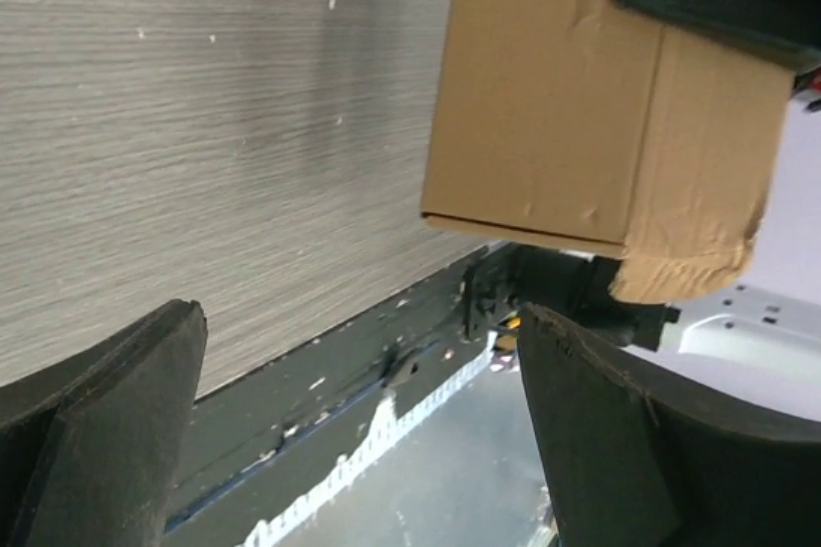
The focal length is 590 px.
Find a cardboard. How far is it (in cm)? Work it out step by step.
Position in the image: (600, 131)
Opposite edges: (445, 48), (787, 100)
Apparent span = sqrt((787 - 445)^2 + (100 - 48)^2) = 346 px
Real span: about 13.4 cm
Distance from the camera = focal length * real span / apparent span = 590 * 13.4 / 346 = 22.8 cm
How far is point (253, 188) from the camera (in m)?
0.296
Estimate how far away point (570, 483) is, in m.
0.113
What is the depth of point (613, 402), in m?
0.093
